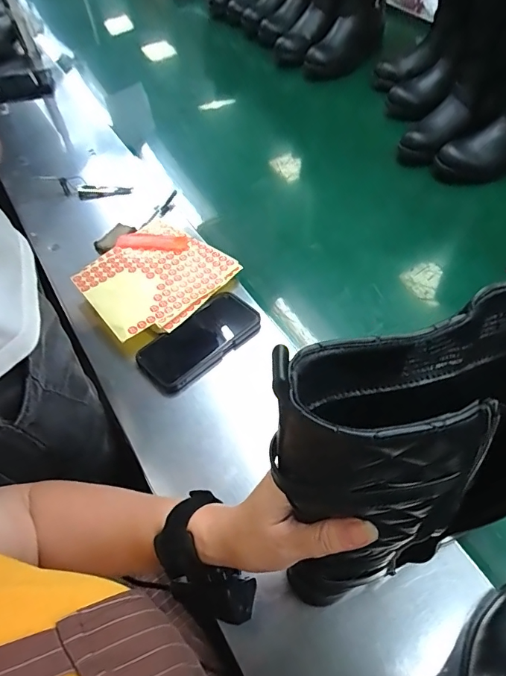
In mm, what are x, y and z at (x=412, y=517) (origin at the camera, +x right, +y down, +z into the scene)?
(85, 96, 214)

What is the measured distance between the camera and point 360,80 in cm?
116.4

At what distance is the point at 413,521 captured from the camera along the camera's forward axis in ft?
0.72

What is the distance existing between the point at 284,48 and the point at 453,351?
120.0cm

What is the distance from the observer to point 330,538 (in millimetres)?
224

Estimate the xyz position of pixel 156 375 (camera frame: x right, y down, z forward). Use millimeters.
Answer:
(-122, 52, 543)

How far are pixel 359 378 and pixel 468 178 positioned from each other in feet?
2.63

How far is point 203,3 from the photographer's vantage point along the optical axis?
4.799ft

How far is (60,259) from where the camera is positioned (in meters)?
0.73

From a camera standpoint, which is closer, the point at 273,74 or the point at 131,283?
the point at 131,283

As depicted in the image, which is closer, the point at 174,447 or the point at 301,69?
the point at 174,447

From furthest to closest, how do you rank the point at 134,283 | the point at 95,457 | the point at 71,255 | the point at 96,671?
the point at 71,255, the point at 134,283, the point at 95,457, the point at 96,671

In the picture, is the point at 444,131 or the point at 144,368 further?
the point at 444,131

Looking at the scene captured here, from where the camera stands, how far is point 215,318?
59.0cm

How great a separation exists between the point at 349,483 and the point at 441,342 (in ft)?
0.24

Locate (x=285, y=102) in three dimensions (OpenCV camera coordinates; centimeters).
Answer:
(9.2, -63.4, 128.3)

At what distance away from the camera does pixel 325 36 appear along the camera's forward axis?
3.677 feet

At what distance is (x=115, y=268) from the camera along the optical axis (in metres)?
0.65

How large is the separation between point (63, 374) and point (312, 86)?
1053mm

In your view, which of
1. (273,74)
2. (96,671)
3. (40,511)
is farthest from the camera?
(273,74)

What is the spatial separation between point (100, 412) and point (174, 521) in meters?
0.26

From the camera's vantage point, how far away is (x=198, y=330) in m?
0.58

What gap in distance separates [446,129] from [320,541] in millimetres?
854
